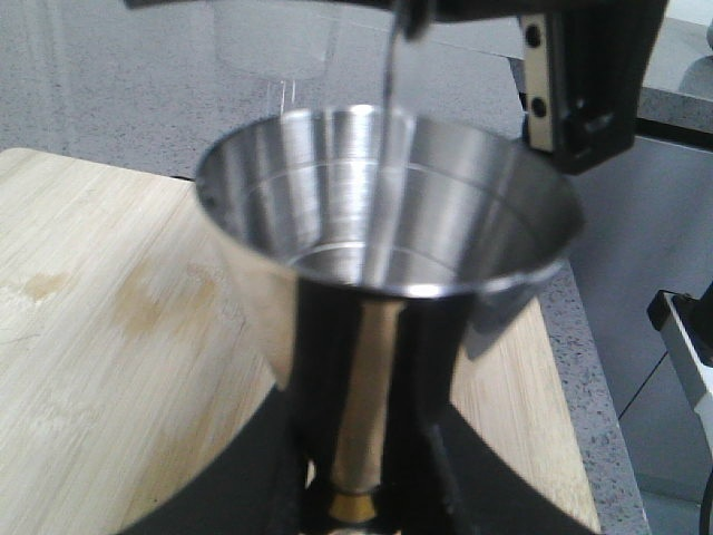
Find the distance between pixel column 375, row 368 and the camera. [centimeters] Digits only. 6.5
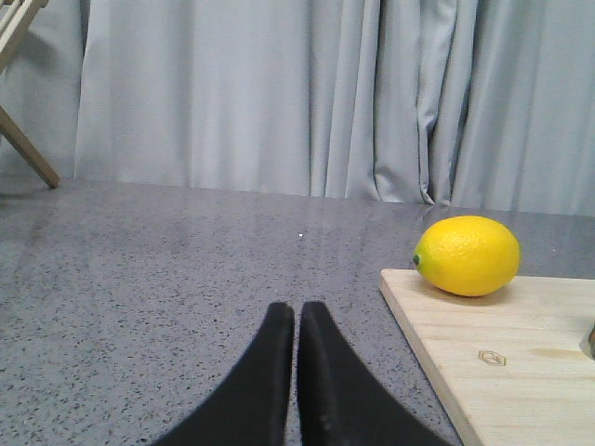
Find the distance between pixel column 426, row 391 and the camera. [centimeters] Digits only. 28.9
